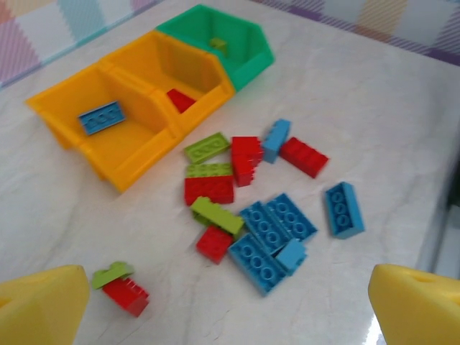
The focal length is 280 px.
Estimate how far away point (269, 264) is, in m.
0.31
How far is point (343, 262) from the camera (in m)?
0.33
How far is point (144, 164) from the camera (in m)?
0.37
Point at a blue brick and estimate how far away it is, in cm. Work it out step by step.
Location: (262, 269)
Opposite edges: (236, 241), (276, 285)
Span in pixels = sqrt((276 - 236)**2 + (285 - 241)**2) = 59 px
Physical span ~ 6.3 cm
Distance from the camera = focal length * physical span / span in pixels = 280 * 6.3 / 59 = 29.9 cm
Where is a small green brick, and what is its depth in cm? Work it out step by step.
Location: (213, 145)
Opposite edges: (188, 157), (226, 138)
Span in pixels = sqrt((226 - 188)**2 + (157 - 138)**2) = 42 px
Physical span ~ 6.6 cm
Distance from the camera = focal length * physical span / span in pixels = 280 * 6.6 / 42 = 44.0 cm
